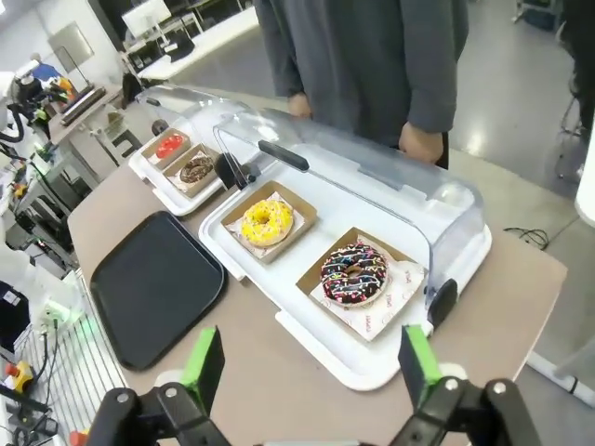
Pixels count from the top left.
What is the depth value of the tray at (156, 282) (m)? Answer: The tray at (156, 282) sits about 0.621m away.
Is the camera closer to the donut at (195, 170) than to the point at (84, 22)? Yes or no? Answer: yes
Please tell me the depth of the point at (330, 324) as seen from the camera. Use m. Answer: 0.446m, roughly.
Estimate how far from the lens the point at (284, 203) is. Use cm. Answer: I'd estimate 62.0cm.
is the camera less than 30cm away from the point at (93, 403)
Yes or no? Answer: no
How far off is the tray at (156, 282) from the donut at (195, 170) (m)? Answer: Straight line: 0.289m.
